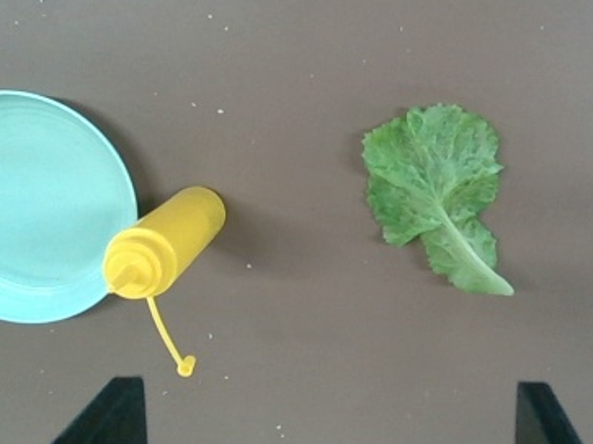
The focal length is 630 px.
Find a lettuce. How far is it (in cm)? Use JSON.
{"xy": [436, 188], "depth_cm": 51.6}
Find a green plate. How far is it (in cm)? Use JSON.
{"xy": [17, 206], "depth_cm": 53.8}
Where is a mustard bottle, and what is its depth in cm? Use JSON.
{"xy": [164, 245], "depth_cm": 40.1}
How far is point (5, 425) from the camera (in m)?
0.584
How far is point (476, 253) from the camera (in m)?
0.527
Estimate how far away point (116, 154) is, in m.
0.509
